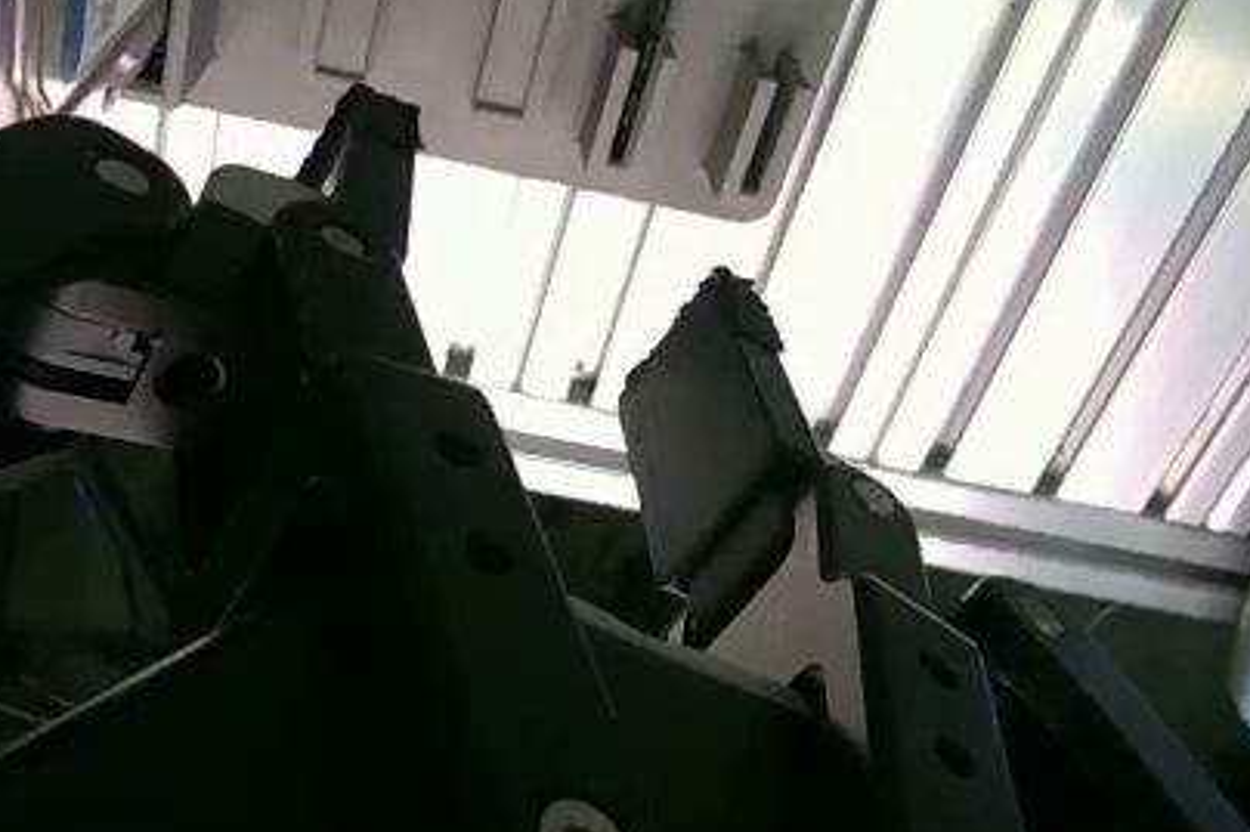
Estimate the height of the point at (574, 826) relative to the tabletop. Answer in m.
0.283 m.
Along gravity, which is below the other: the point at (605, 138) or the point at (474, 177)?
The point at (474, 177).
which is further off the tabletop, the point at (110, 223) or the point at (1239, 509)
The point at (110, 223).
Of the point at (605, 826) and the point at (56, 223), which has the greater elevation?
The point at (605, 826).
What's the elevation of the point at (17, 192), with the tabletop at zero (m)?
0.240 m.
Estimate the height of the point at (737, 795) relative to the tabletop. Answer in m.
0.271 m.
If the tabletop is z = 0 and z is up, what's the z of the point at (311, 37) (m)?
0.019 m.
